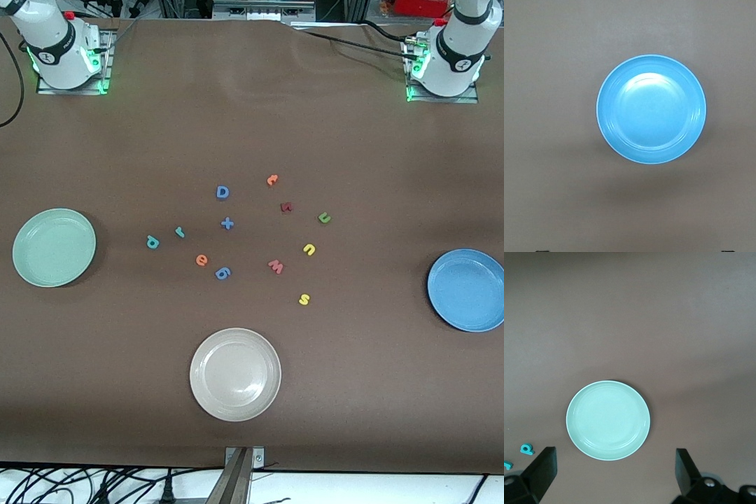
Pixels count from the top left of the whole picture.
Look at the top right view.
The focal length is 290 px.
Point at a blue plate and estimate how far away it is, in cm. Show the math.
Pixel: (652, 109)
Opposite edges: (626, 158), (675, 60)
Span in the image = √((675 - 626)² + (158 - 60)²) = 110 px
True span ≈ 19.8 cm
Depth = focal length × true span / span in the image = 290 × 19.8 / 110 = 52.2 cm
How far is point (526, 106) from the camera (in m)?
0.534
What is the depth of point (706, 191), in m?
0.587
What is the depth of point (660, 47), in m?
0.522
